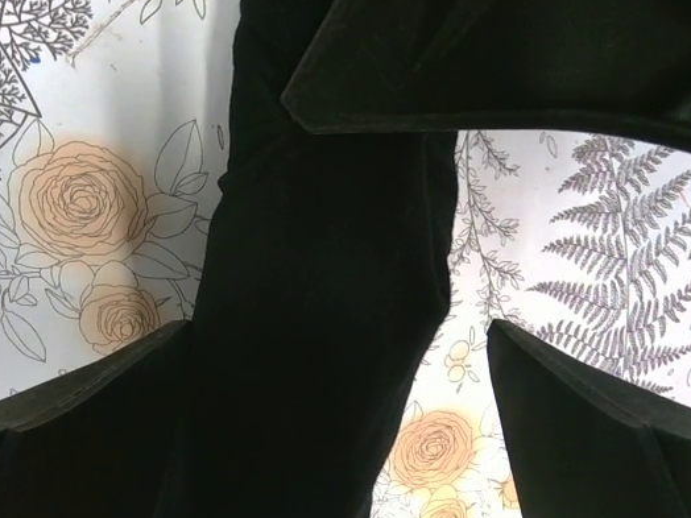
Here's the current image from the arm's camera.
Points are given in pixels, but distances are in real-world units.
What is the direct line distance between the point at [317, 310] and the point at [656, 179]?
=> 0.174 metres.
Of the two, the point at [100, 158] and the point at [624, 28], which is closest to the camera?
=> The point at [624, 28].
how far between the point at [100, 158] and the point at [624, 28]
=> 0.147 metres.
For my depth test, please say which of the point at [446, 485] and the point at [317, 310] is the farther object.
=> The point at [446, 485].
